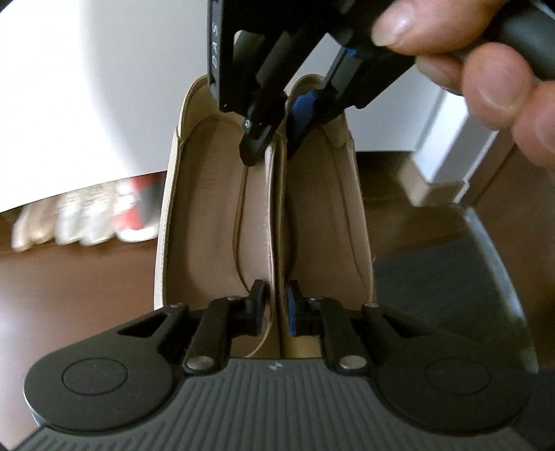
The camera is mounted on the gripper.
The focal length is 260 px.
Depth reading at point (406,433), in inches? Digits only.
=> 1.4
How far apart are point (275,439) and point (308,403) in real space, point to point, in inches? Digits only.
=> 0.5
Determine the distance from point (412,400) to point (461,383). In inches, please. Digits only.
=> 0.6
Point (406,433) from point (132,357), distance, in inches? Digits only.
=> 2.8
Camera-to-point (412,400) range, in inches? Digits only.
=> 1.7
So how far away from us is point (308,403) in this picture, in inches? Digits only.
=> 1.9
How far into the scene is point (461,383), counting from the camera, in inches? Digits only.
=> 1.8
